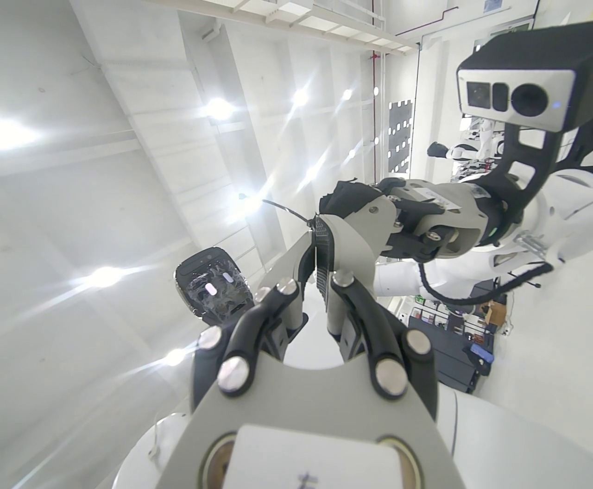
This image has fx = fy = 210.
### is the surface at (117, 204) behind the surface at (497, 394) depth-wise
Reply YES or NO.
YES

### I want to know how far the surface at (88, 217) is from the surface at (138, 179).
About 0.94m, straight-line.

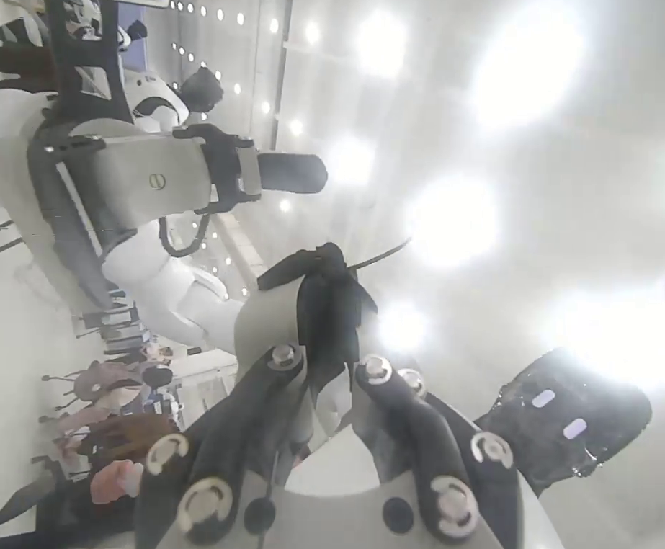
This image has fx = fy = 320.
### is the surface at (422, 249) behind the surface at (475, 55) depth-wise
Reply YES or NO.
YES

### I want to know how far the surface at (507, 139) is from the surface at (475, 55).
About 0.98m, straight-line.

